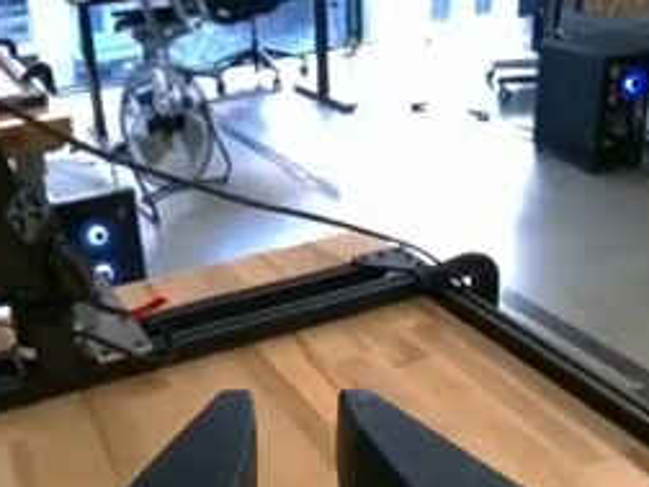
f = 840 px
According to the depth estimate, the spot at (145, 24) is 445 centimeters from the camera.
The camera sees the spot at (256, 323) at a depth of 77 centimeters.
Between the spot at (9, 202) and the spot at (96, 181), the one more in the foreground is the spot at (9, 202).
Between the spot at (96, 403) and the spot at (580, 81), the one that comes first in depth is the spot at (96, 403).
